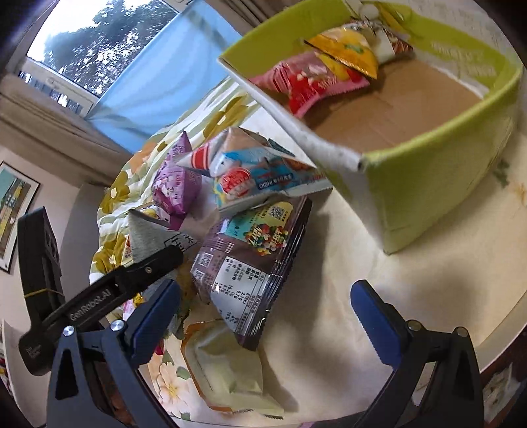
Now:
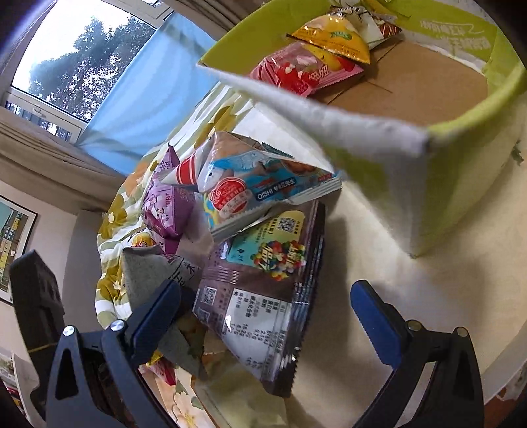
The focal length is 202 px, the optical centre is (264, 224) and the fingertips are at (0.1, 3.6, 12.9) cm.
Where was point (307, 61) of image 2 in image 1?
[318, 70]
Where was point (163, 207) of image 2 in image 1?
[173, 187]
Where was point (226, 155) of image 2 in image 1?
[237, 149]
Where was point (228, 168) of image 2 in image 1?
[237, 159]
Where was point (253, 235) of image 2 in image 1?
[248, 217]
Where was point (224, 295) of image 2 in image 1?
[217, 260]
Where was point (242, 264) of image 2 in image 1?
[236, 238]
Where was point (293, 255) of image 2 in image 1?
[278, 237]
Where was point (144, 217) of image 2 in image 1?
[153, 194]
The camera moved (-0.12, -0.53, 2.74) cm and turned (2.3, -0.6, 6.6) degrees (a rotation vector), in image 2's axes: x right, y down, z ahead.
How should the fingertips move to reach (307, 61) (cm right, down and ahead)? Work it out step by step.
In image 1: (318, 70)
Lens distortion: too large to triangulate
Depth by eye ≈ 16.2 cm
Right of the camera ≈ 4.6 cm
Down from the camera ≈ -17.7 cm
Offset = (right, down, depth) - fingertips = (4.6, -17.7, 16.2) - (0.1, 3.6, 12.9) = (4.5, -21.3, 3.3) cm
Would the fingertips close on that exact spot? no
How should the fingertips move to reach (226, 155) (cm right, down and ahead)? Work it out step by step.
In image 1: (237, 149)
Lens distortion: small
With the camera's turn undone = (237, 149) rotated by (-2.3, 0.6, -6.6) degrees = (232, 162)
Parallax in y = 162 - 155 = 7 px, too small to triangulate
Depth by eye ≈ 13.4 cm
Right of the camera ≈ -2.7 cm
Down from the camera ≈ -4.8 cm
Offset = (right, down, depth) - fingertips = (-2.7, -4.8, 13.4) - (0.1, 3.6, 12.9) = (-2.8, -8.4, 0.5) cm
Would the fingertips close on that exact spot? no
